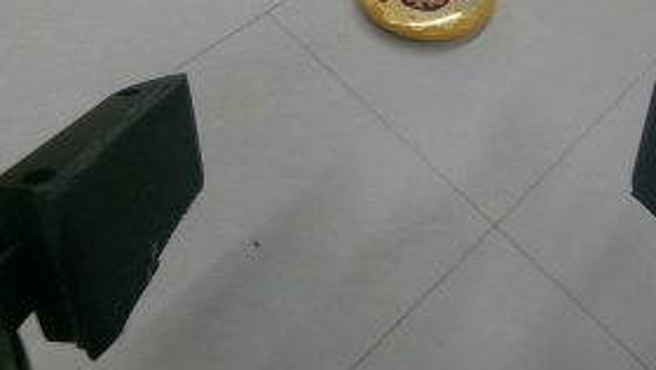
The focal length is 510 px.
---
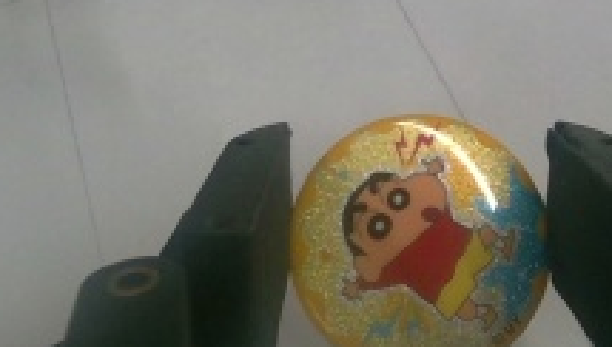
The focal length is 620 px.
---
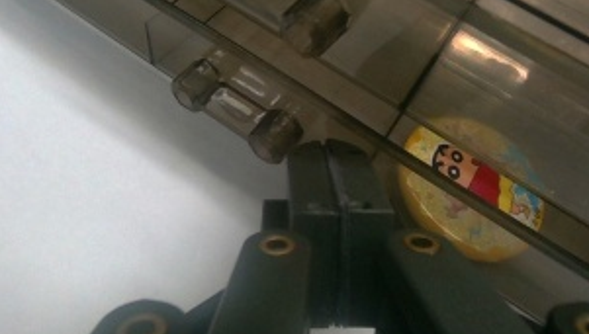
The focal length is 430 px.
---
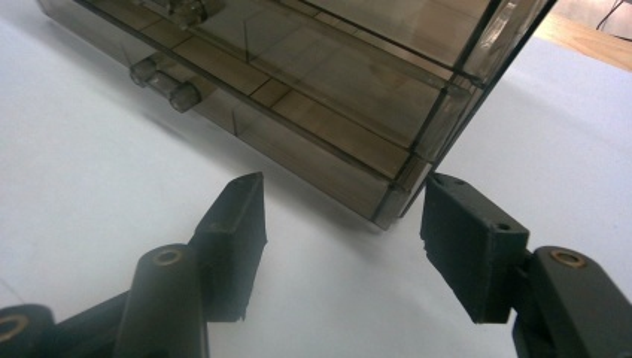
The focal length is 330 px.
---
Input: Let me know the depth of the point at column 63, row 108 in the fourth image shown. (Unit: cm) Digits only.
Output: 15.7
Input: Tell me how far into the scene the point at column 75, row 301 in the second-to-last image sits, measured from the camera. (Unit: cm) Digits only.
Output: 10.1
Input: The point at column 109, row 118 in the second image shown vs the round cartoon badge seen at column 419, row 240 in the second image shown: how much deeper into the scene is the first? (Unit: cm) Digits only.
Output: 7.9
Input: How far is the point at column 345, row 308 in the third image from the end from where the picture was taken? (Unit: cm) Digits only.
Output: 8.5
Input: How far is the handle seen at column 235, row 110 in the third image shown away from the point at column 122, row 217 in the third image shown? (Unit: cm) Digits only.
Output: 4.1
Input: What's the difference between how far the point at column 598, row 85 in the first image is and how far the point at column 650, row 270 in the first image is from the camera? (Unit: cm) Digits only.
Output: 2.2
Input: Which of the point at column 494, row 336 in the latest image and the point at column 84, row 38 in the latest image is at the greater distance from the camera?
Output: point at column 84, row 38 in the latest image
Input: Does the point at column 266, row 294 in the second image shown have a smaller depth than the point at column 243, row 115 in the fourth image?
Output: yes
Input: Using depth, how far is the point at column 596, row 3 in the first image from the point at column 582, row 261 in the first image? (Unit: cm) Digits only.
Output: 8.7
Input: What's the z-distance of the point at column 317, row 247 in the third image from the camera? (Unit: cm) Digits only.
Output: 7.5
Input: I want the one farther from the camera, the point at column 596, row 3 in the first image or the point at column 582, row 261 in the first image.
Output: point at column 596, row 3 in the first image
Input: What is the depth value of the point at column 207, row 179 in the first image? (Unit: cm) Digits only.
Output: 13.4
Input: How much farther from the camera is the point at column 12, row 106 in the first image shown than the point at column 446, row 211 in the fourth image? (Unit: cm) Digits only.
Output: 6.2
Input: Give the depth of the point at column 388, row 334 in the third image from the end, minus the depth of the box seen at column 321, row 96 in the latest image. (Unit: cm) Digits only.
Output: -3.5
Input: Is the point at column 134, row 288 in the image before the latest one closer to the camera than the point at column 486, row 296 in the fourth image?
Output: no
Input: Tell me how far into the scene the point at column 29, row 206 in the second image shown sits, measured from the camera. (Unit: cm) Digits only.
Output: 15.6
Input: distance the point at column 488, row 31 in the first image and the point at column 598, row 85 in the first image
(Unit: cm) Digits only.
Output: 3.7
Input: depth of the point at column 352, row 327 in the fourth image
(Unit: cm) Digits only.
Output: 11.5
